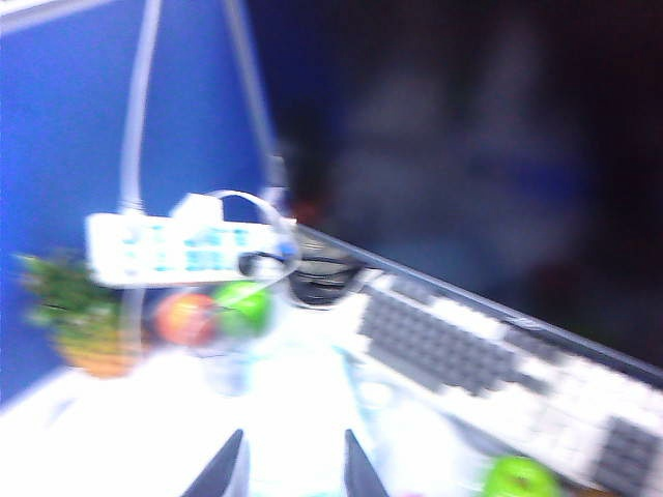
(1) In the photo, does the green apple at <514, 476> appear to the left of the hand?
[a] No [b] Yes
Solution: [a] No
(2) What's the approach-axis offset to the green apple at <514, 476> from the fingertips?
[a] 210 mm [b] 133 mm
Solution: [a] 210 mm
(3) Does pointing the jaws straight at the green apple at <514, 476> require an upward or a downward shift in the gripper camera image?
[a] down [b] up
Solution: [a] down
